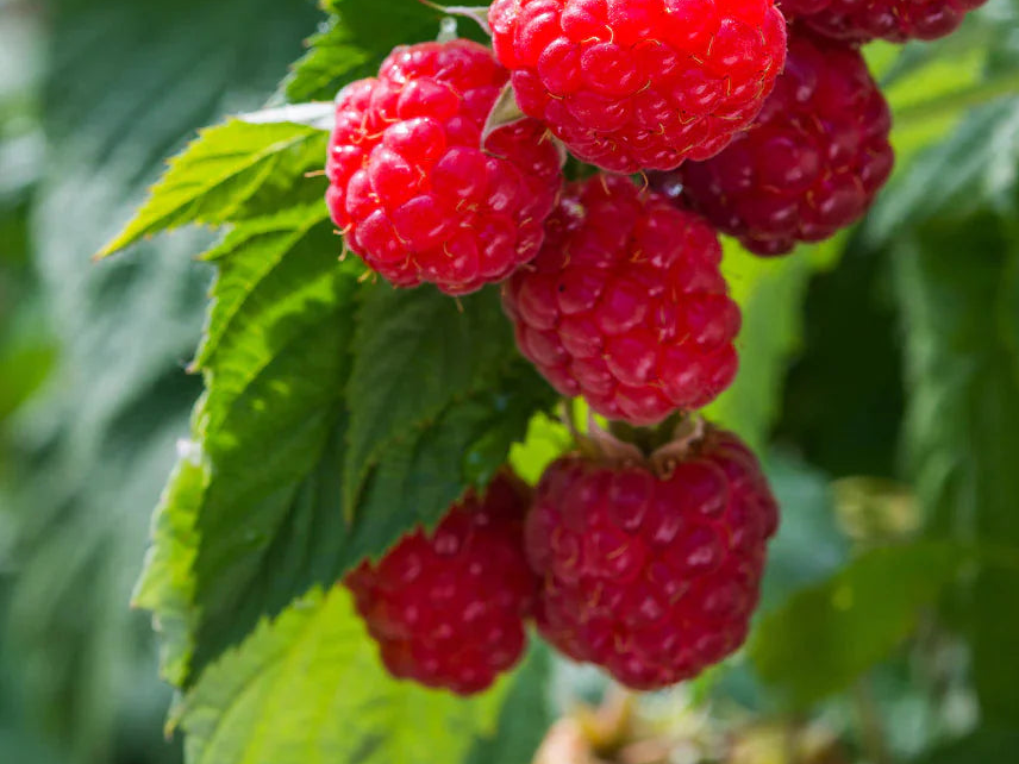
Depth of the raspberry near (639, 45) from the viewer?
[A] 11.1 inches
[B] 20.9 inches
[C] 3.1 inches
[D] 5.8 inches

[D]

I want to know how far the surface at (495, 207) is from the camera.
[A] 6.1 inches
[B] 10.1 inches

[A]

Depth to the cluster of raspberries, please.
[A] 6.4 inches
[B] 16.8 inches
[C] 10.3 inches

[A]

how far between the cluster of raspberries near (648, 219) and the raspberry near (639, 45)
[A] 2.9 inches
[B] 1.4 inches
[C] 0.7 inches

[C]

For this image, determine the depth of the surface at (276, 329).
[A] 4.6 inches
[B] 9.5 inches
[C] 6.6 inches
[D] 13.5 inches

[C]

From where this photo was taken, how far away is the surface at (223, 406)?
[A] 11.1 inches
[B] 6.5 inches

[B]

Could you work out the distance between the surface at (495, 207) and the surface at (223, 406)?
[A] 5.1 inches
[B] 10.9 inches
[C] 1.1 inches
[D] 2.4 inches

[C]

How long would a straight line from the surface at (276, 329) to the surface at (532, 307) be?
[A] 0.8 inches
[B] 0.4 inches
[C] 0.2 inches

[A]

